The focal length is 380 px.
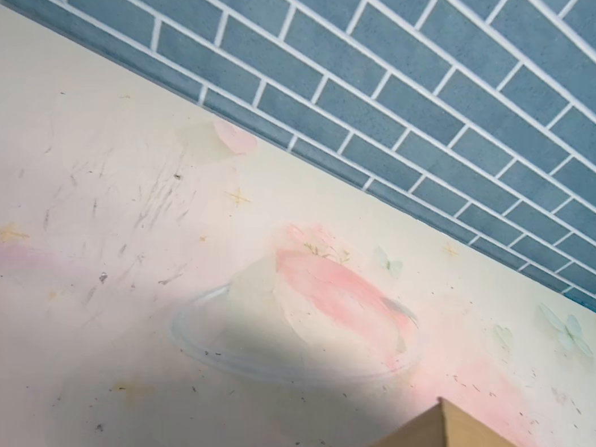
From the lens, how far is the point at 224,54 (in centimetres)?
49.9

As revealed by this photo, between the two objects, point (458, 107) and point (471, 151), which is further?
point (471, 151)

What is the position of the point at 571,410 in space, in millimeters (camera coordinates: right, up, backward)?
(371, -235, -460)

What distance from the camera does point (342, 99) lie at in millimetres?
519

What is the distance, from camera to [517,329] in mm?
521

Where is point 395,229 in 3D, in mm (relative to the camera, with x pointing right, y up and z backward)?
(136, -13, -530)

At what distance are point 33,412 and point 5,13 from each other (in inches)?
15.27

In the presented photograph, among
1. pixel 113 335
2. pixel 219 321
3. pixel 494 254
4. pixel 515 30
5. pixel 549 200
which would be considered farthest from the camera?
pixel 494 254

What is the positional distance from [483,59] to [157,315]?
0.443 meters

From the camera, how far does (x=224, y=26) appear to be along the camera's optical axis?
0.481m

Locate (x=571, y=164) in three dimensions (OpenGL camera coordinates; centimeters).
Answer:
(39.0, 7.4, -54.7)

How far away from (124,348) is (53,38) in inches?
13.27

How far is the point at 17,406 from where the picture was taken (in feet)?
0.711

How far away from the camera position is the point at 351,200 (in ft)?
1.713

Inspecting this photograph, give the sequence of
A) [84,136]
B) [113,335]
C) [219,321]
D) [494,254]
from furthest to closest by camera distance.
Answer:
1. [494,254]
2. [84,136]
3. [219,321]
4. [113,335]

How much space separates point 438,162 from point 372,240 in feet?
0.542

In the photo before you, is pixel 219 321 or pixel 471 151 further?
pixel 471 151

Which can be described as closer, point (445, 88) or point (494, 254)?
point (445, 88)

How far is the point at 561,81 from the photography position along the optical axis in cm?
48.3

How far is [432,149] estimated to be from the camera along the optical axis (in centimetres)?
55.1

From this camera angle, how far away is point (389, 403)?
1.088 feet

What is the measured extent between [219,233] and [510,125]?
406 millimetres

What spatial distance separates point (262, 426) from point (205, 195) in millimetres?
220
